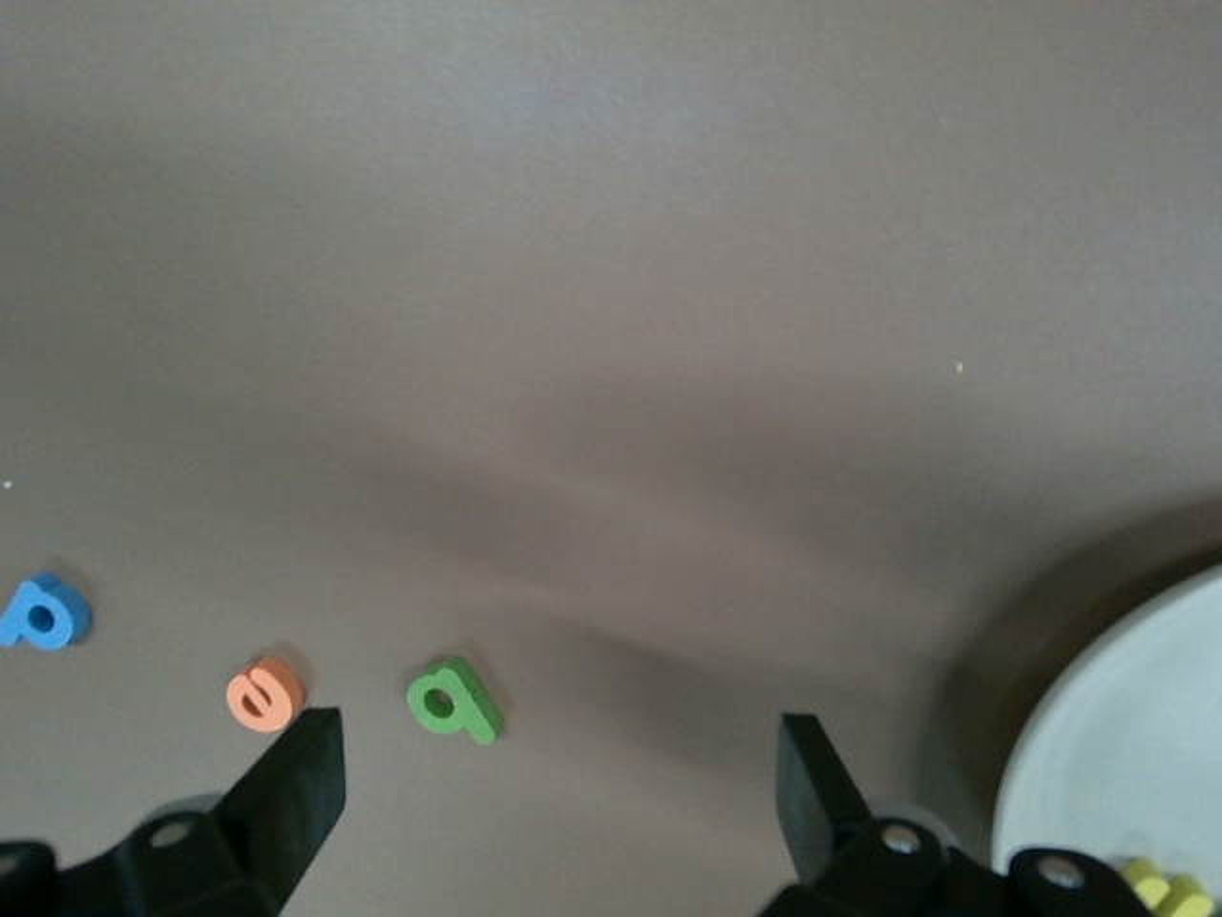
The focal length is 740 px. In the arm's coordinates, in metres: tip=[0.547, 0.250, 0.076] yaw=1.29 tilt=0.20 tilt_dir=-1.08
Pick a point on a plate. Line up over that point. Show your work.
Plate: at (1114, 772)
Where the gripper would land: (615, 581)
Offset right in the image ≈ 0.159 m
Offset up in the image ≈ -0.055 m
Image right, in the arm's axes = (cos(yaw), sin(yaw)) = (cos(1.29), sin(1.29)) = (0.277, 0.961)
Image up, in the arm's axes = (-sin(yaw), cos(yaw)) = (-0.961, 0.277)
Move = offset right × image right + offset up × image up = 0.159 × (0.277, 0.961) + (-0.055) × (-0.961, 0.277) = (0.097, 0.138) m
Goal = tip + move = (0.547, 0.250) + (0.097, 0.138) = (0.644, 0.388) m
Length of the move = √(0.097² + 0.138²) = 0.169 m
Lined up before the move (within 0.02 m)? 0.169 ≥ 0.02, so no
